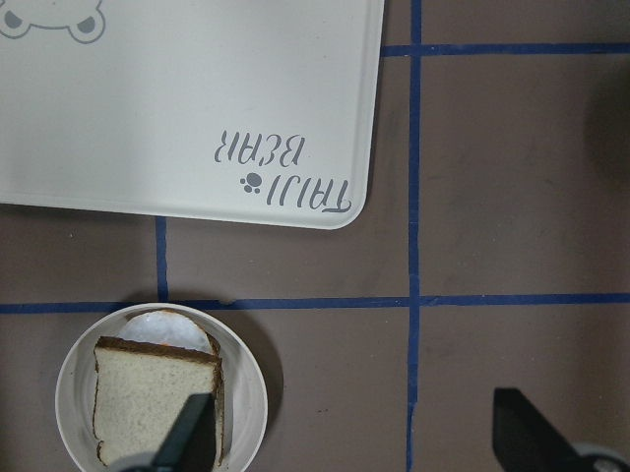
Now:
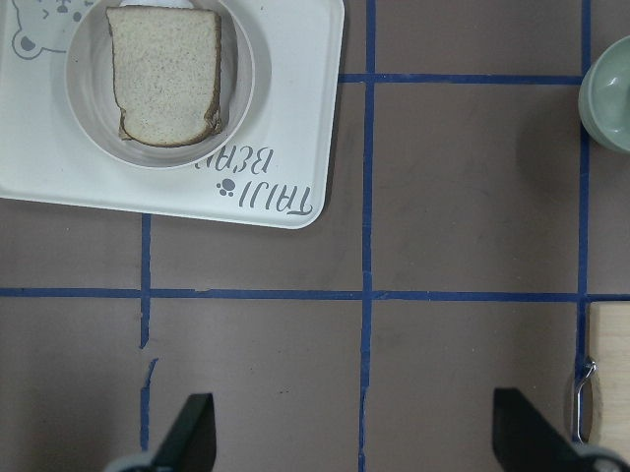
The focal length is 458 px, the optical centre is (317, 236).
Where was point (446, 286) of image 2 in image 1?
[504, 289]
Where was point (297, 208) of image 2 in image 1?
[334, 205]
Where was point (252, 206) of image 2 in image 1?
[282, 203]
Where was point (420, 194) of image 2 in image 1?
[475, 185]
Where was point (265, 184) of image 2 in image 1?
[296, 178]
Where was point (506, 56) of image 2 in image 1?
[573, 21]
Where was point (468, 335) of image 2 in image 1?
[528, 343]
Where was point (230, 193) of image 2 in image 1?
[257, 189]
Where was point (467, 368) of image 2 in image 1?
[526, 379]
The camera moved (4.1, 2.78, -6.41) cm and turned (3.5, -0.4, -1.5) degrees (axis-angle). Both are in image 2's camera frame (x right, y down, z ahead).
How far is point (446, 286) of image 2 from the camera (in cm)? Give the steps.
Same point in image 1: (504, 289)
Lens distortion: small
With the camera's turn undone = (504, 289) rotated by (-3.5, 0.4, 1.5) degrees = (508, 323)
Disparity in x = 508 - 446 = 62 px
Pixels from centre = 508 - 317 = 191 px
Depth = (focal length * move right - pixels from centre * move ahead) / disparity = (458 * 4.1 - 191 * (-6.41)) / 62 = (1877.8 - (-1224.31)) / 62 = 3102.11 / 62 = 50.0 cm
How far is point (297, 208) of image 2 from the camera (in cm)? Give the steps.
Same point in image 1: (334, 205)
Lens distortion: small
With the camera's turn undone = (334, 205) rotated by (-3.5, 0.4, 1.5) degrees = (338, 234)
Disparity in x = 338 - 297 = 41 px
Pixels from centre = 338 - 317 = 21 px
Depth = (focal length * move right - pixels from centre * move ahead) / disparity = (458 * 4.1 - 21 * (-6.41)) / 41 = (1877.8 - (-134.61)) / 41 = 2012.41 / 41 = 49.1 cm
